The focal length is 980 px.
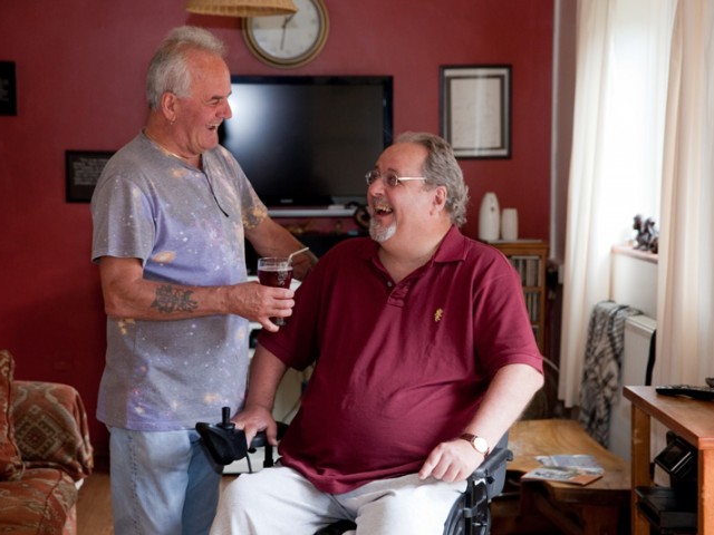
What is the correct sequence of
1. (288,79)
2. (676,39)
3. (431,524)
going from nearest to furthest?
(431,524) < (676,39) < (288,79)

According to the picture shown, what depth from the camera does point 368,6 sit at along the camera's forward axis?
4941 mm

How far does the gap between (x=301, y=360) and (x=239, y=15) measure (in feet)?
5.07

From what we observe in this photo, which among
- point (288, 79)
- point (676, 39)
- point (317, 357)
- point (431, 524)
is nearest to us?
point (431, 524)

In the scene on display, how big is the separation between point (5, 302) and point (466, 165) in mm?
2459

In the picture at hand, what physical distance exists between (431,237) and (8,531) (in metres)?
1.33

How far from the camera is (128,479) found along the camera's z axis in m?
2.22

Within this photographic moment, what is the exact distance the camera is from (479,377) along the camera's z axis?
7.59 ft

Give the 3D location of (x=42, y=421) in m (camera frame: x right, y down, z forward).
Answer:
(-1.01, 0.50, 3.16)

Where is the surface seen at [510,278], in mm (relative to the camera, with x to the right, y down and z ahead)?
(367, 25, 2340)

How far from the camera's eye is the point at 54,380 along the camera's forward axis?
503cm

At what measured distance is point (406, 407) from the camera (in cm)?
225

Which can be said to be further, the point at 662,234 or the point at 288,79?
the point at 288,79

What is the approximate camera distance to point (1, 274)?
16.2 feet

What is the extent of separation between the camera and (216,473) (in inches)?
91.6

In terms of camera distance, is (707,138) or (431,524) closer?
(431,524)

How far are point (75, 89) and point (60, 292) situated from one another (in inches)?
40.5

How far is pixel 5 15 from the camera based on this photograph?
15.9 ft

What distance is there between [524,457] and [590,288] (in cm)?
87

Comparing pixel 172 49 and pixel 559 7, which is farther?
pixel 559 7

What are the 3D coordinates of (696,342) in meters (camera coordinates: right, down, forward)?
(1.04, 0.23, 2.99)

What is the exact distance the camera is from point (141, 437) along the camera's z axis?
2183mm

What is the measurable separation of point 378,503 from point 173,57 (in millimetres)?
1085
